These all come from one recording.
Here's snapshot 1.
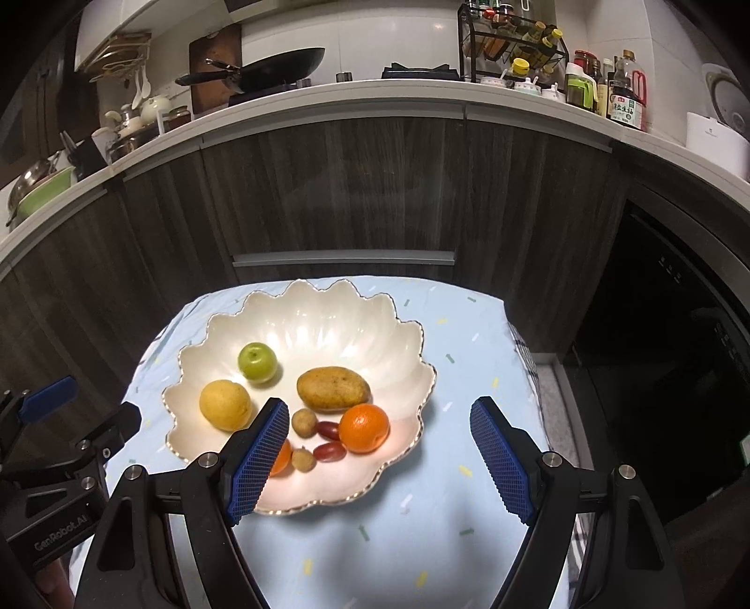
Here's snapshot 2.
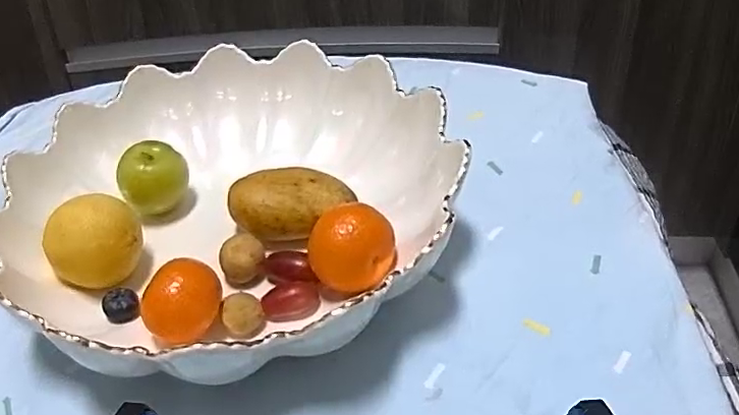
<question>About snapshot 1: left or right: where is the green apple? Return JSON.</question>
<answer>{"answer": "left"}</answer>
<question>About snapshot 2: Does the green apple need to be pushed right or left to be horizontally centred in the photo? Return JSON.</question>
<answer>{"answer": "right"}</answer>
